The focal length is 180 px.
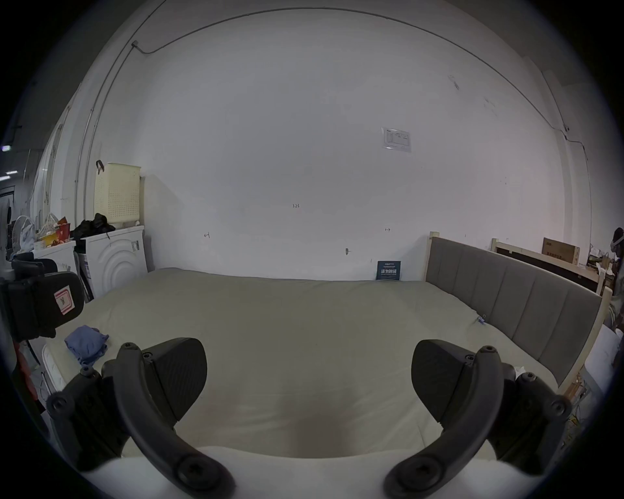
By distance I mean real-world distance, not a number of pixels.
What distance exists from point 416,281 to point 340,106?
129.5 centimetres

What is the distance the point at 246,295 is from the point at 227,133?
1.09 metres

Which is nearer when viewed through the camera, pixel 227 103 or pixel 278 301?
pixel 278 301

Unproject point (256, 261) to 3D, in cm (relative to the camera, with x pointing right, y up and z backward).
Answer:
(-36.8, -7.8, -119.7)

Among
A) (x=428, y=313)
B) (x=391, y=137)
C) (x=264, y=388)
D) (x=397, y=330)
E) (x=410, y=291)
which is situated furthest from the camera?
(x=391, y=137)

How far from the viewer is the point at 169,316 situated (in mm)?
585

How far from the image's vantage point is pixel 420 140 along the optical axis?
3.374 ft

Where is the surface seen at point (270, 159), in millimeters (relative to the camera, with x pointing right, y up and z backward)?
(-264, 576, -1078)

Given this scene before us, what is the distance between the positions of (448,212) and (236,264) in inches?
62.85

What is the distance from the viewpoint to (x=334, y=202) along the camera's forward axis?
1127 mm

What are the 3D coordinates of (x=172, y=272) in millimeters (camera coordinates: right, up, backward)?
(-1008, -165, -1083)

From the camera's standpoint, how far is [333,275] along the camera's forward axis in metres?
1.21

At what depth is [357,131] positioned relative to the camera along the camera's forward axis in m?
1.03

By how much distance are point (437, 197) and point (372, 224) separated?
556 mm

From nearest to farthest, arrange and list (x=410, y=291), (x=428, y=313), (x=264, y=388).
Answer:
(x=264, y=388) → (x=428, y=313) → (x=410, y=291)

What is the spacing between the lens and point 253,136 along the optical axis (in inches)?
41.11

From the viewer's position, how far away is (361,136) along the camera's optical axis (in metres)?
1.04

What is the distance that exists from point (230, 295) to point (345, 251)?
2.420 feet

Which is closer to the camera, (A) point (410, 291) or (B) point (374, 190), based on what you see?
(A) point (410, 291)

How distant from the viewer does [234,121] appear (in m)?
1.02

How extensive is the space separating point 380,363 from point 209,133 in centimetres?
161.7

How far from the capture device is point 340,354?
19.64 inches

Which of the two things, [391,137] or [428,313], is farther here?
[391,137]
